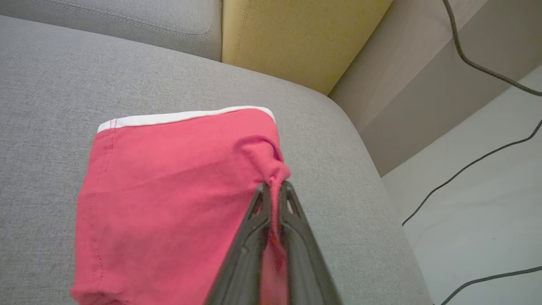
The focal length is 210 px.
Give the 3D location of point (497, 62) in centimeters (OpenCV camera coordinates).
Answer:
(41.9, -19.9, 36.1)

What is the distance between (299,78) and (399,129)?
0.27m

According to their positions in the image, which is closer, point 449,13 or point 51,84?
point 51,84

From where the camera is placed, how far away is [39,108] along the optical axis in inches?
8.60

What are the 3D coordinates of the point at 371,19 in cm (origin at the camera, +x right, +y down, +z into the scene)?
(20.8, -31.2, 42.4)

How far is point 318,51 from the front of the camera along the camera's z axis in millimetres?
467

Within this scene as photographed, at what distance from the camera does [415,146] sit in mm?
551

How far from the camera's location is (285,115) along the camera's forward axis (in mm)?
366

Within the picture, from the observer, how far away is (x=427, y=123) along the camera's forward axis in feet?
1.58

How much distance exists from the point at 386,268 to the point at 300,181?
0.522 ft

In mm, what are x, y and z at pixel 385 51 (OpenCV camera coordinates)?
(264, -273, 474)

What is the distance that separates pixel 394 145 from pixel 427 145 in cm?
10.2

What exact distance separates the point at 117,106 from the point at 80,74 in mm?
82

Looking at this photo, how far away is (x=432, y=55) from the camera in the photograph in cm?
37.7

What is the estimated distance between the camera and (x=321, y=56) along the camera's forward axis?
476 mm

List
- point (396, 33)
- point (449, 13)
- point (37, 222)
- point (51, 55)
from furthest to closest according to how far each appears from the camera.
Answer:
1. point (396, 33)
2. point (449, 13)
3. point (51, 55)
4. point (37, 222)

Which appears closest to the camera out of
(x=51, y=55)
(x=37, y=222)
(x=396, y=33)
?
(x=37, y=222)

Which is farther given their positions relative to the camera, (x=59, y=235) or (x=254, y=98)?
(x=254, y=98)

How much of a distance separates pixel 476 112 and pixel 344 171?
39.8 centimetres

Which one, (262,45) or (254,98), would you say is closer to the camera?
(254,98)

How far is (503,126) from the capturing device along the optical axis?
16.77 inches

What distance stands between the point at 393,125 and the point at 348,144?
166 mm

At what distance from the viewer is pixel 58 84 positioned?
0.25m
